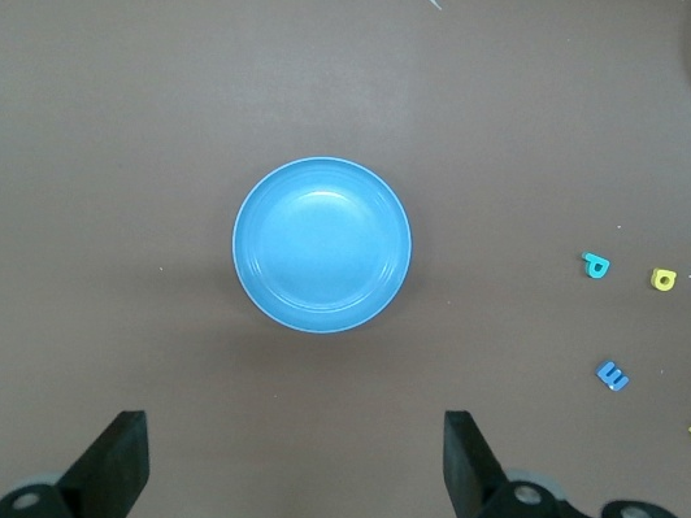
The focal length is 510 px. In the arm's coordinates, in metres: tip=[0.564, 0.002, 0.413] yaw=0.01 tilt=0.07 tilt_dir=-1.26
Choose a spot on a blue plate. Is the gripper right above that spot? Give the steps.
Blue plate: pixel (320, 235)
Where the gripper would land: (312, 231)
Offset right in the image ≈ 0.009 m
Offset up in the image ≈ -0.005 m
Image right, in the arm's axes = (cos(yaw), sin(yaw)) = (cos(0.01), sin(0.01)) = (1.000, 0.010)
Image up, in the arm's axes = (-sin(yaw), cos(yaw)) = (-0.010, 1.000)
Move = offset right · image right + offset up · image up = 0.009 · (1.000, 0.010) + (-0.005) · (-0.010, 1.000) = (0.009, -0.005) m
New position = tip + move = (0.564, 0.002) + (0.009, -0.005) = (0.573, -0.003) m
Distance to move = √(0.009² + (-0.005)²) = 0.010 m
Lined up (within 0.02 m)? 0.010 < 0.02, so yes
